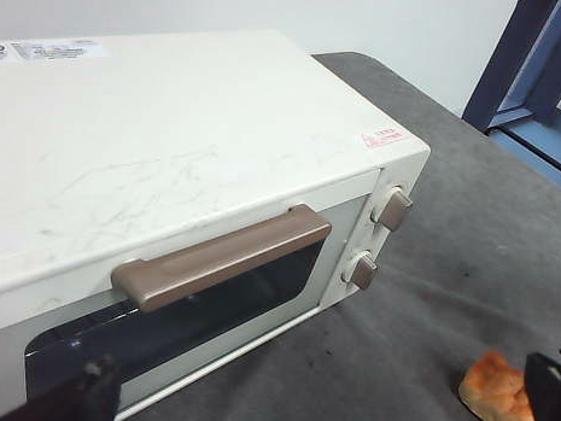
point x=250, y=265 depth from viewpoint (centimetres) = 31.3
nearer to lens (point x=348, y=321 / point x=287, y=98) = point x=287, y=98
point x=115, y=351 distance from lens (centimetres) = 34.6
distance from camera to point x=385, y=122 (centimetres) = 45.6
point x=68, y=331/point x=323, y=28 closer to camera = point x=68, y=331
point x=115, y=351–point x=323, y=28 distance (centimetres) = 85.6
